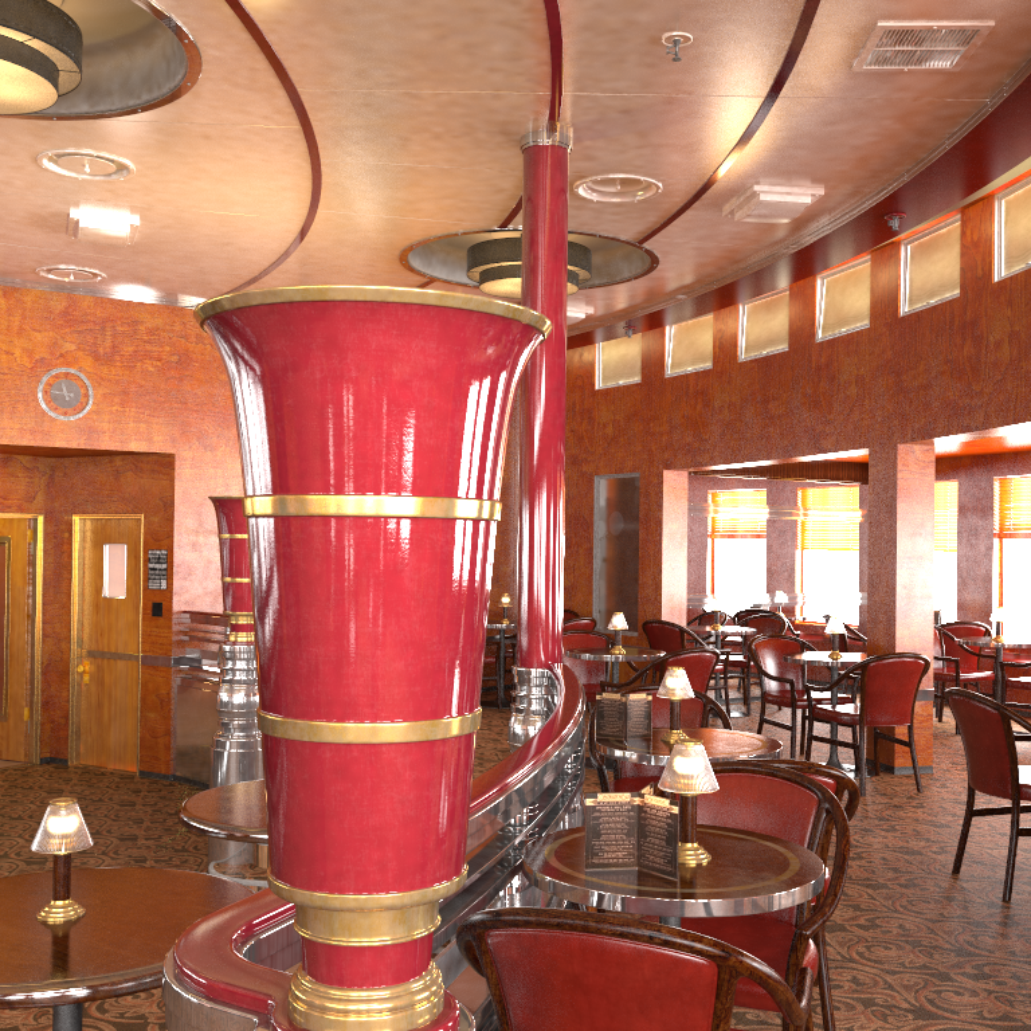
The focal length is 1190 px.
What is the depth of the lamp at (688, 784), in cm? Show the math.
Opposite edges: (677, 734), (710, 860)
Physical size ≈ 27.8 cm
Size in the image = √((710 − 677)² + (860 − 734)²) = 130 px
Distance from the camera = focal length × physical size ÷ size in the image = 1190 × 27.8 ÷ 130 = 254.5 cm
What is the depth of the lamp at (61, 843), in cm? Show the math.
Opposite edges: (68, 797), (52, 925)
Physical size ≈ 28.3 cm
Size in the image = √((68 − 52)² + (925 − 797)²) = 129 px
Distance from the camera = focal length × physical size ÷ size in the image = 1190 × 28.3 ÷ 129 = 261.1 cm
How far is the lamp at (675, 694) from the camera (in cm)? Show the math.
Opposite edges: (671, 667), (681, 739)
Physical size ≈ 25.1 cm
Size in the image = √((681 − 671)² + (739 − 667)²) = 73 px
Distance from the camera = focal length × physical size ÷ size in the image = 1190 × 25.1 ÷ 73 = 409.2 cm
